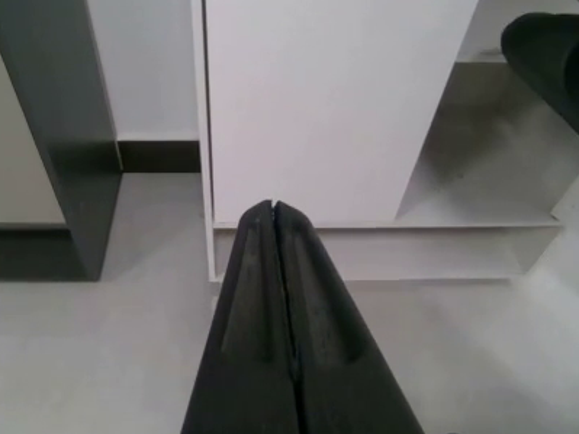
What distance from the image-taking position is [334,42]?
395mm

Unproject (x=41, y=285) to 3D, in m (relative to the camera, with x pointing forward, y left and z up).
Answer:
(0.598, 0.332, -0.091)

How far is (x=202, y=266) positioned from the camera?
0.651m

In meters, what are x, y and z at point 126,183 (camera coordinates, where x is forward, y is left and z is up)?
(0.747, 0.263, 0.054)

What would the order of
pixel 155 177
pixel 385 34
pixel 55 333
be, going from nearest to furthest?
pixel 385 34 < pixel 55 333 < pixel 155 177

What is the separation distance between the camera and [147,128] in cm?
71.5

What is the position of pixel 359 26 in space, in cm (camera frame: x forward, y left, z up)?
(38.7, -5.3, 14.9)

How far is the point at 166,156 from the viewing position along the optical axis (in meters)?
0.748

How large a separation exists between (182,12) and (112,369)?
1.481 feet

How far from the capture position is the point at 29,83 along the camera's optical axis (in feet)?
1.344

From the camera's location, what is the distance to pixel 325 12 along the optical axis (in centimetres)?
37.5

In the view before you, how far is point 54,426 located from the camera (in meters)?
0.482

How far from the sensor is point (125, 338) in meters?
0.561

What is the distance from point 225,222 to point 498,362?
1.231ft

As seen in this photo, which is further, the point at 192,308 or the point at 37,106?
the point at 192,308

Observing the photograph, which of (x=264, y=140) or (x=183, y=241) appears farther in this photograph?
(x=183, y=241)

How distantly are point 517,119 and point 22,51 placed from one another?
1.965ft

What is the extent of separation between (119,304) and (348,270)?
0.307 meters

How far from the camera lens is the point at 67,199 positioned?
0.502 metres

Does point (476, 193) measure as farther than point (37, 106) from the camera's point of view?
Yes

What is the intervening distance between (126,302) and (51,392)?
140mm

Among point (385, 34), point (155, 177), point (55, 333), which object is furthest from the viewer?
point (155, 177)

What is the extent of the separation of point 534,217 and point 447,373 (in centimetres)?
21.2
